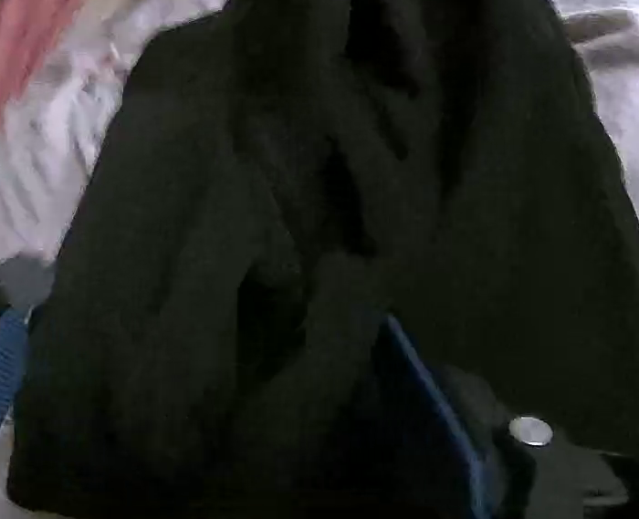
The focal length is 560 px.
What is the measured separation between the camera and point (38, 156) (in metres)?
0.493

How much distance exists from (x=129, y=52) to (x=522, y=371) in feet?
1.576

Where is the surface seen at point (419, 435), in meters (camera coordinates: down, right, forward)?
(0.033, 0.019, 0.099)

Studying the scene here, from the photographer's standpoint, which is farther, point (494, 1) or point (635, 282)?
point (494, 1)

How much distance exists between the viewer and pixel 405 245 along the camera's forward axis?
0.149 meters

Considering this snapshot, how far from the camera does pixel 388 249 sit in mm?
149

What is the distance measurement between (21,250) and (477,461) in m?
0.446

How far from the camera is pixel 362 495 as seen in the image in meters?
0.128

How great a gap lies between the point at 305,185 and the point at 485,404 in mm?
95

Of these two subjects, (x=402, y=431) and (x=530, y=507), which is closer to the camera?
(x=530, y=507)

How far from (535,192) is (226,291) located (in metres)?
0.089

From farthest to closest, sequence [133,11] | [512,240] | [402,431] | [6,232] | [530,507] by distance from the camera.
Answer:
[133,11]
[6,232]
[512,240]
[402,431]
[530,507]

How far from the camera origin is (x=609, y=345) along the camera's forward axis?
0.403 ft

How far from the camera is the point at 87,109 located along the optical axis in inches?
19.09

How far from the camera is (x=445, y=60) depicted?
0.574 ft

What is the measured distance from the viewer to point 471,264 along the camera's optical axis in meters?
0.146

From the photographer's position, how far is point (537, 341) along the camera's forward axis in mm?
133

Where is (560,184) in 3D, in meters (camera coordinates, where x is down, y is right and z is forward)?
(-0.018, 0.068, 0.145)

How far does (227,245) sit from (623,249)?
0.355ft

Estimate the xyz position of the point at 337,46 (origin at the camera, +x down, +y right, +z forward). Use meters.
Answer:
(-0.072, 0.008, 0.183)

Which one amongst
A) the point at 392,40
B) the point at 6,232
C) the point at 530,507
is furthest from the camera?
the point at 6,232

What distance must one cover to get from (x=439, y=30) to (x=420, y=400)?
13.3 cm

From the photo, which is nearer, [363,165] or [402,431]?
[402,431]
